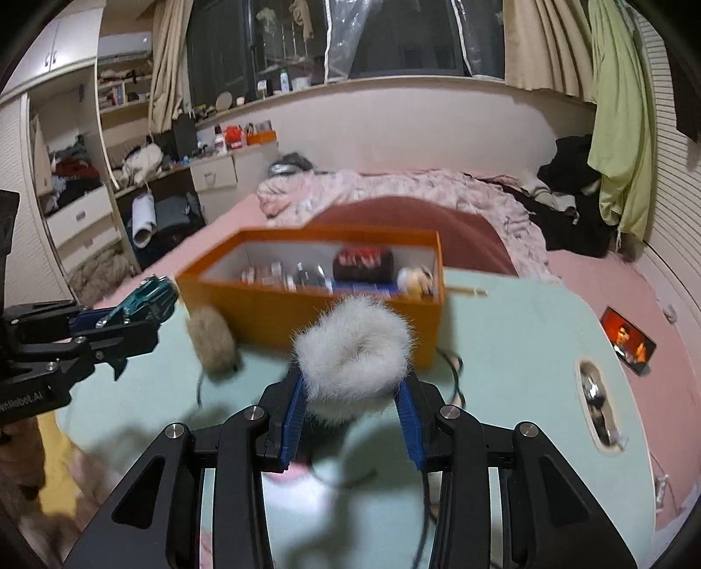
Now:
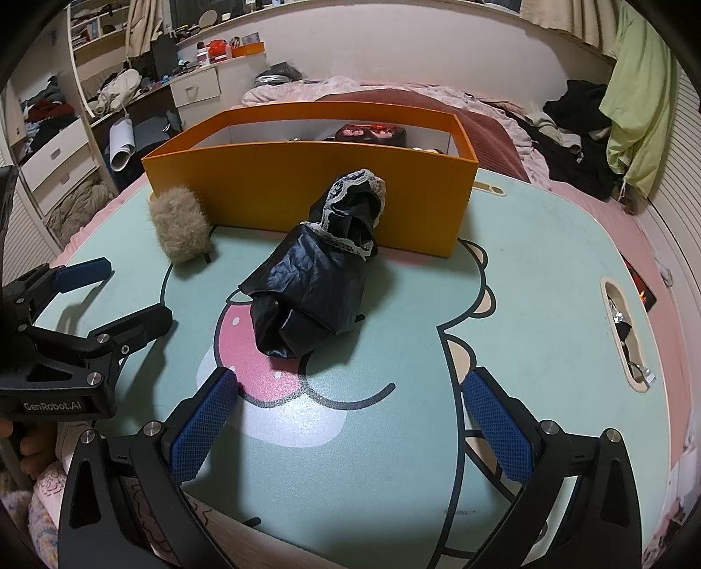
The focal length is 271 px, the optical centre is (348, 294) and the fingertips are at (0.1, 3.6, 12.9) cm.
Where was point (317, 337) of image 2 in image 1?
[316, 443]
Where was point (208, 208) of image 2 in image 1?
[233, 326]
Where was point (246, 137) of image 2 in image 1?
[260, 256]
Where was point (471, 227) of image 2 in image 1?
[451, 336]
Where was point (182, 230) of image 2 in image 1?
[214, 346]
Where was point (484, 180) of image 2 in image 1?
[469, 284]
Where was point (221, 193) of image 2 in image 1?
[243, 317]
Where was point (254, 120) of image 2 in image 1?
[266, 240]
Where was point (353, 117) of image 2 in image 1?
[348, 239]
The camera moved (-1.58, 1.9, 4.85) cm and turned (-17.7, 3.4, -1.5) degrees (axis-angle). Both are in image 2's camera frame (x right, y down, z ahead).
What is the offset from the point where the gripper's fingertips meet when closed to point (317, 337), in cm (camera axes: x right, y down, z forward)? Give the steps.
Match in image 1: (316, 443)
Lens distortion: too large to triangulate
Depth by eye ≈ 11.0 cm
Right of the camera = (x - centre x) · depth / focal length = (317 - 348) · 11.0 / 271 = -1.3 cm
Down from the camera = (y - centre y) · depth / focal length = (337 - 294) · 11.0 / 271 = 1.7 cm
Offset = (right, down, depth) - fingertips = (-1.3, 1.7, 11.0) - (0.1, 3.6, 12.9) = (-1.4, -1.9, -1.9) cm
Would the fingertips close on that exact spot? no
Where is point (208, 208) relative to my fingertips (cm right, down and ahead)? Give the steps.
Match in image 1: (233, 326)
Lens distortion: too large to triangulate
Depth by eye ≈ 17.2 cm
Right of the camera ≈ -10.2 cm
Down from the camera ≈ -6.3 cm
Offset = (right, down, depth) - fingertips = (-10.2, -6.3, 17.2) - (0.1, 3.6, 12.9) = (-10.3, -9.9, 4.3) cm
Would the fingertips close on that exact spot? no
